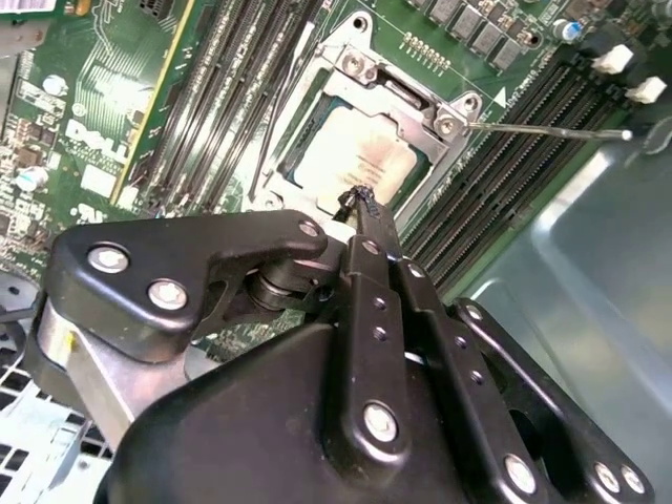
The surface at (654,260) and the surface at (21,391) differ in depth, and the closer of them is the surface at (654,260).
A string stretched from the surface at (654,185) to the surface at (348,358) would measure 154 millimetres.
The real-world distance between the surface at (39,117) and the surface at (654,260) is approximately 247 millimetres.
